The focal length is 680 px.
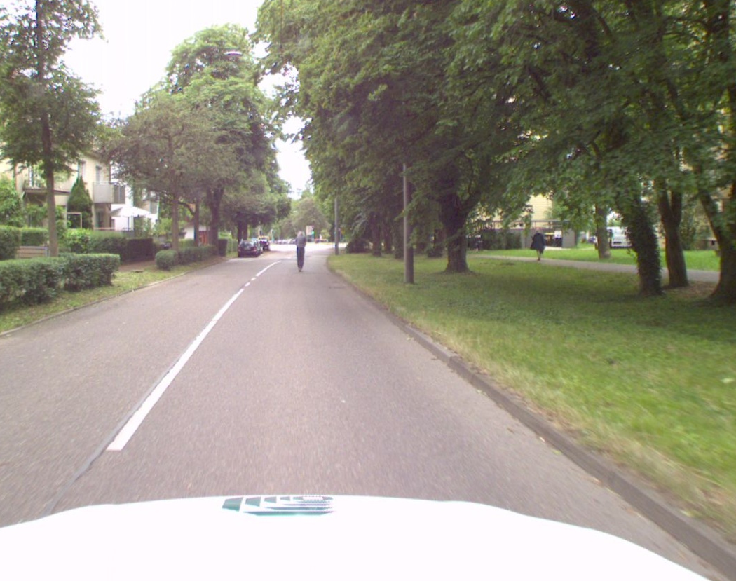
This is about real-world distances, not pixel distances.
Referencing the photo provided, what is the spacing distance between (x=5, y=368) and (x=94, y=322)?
4490 millimetres

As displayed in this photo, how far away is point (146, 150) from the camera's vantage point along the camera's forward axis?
101 feet

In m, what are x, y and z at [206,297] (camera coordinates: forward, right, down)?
(17.33, -4.30, 0.17)

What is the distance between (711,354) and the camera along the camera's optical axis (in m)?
8.66

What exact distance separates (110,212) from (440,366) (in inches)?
1565

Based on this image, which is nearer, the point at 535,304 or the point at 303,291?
the point at 535,304

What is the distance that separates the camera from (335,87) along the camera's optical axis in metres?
12.9

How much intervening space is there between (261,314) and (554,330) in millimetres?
5820

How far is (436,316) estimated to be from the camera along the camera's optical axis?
37.8 ft

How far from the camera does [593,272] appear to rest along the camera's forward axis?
2487 centimetres

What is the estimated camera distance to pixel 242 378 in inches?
292

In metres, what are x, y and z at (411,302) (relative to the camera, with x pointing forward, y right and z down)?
(14.37, 0.78, 0.21)

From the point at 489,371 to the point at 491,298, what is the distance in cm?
901

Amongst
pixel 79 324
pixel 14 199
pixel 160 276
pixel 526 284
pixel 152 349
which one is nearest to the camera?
pixel 152 349

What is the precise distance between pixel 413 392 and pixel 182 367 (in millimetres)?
2818

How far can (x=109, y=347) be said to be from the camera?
919 cm

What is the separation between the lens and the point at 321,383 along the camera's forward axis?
7.27 meters

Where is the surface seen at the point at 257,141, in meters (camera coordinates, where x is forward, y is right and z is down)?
(51.25, -8.82, -11.36)

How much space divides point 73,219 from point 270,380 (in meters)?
32.2

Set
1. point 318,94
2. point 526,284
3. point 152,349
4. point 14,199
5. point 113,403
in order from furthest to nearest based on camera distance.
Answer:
point 14,199 > point 526,284 > point 318,94 > point 152,349 > point 113,403

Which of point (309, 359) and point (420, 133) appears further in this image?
point (420, 133)

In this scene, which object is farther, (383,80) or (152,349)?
(383,80)

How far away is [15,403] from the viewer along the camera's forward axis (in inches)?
241
